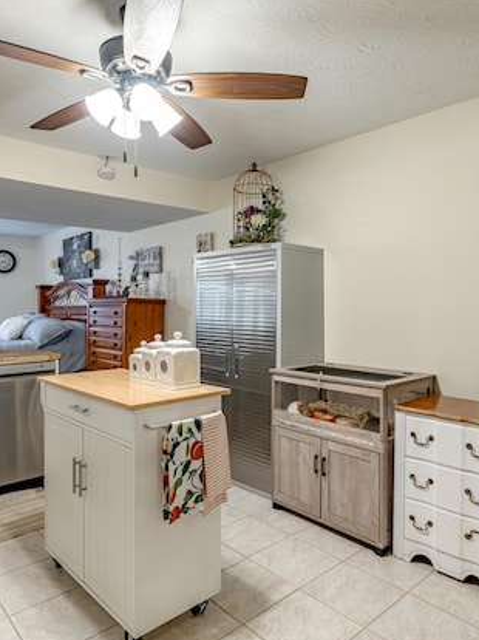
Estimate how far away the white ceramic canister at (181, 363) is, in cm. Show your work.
Endpoints: (178, 331), (178, 387)
Physical span ≈ 24.2 cm
Span in the image = 387 - 331 = 56 px
Focal length ≈ 460 px
Distance from the camera = focal length * physical span / span in the image = 460 * 24.2 / 56 = 198.8 cm
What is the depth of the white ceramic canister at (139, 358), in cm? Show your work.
Endpoints: (142, 340), (139, 381)
Physical span ≈ 18.9 cm
Span in the image = sqrt((142 - 139)^2 + (381 - 340)^2) = 41 px
Distance from the camera = focal length * physical span / span in the image = 460 * 18.9 / 41 = 212.0 cm
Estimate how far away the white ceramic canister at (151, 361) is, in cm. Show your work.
Endpoints: (158, 333), (147, 382)
Physical span ≈ 22.7 cm
Span in the image = sqrt((158 - 147)^2 + (382 - 333)^2) = 50 px
Distance from the camera = focal length * physical span / span in the image = 460 * 22.7 / 50 = 208.8 cm
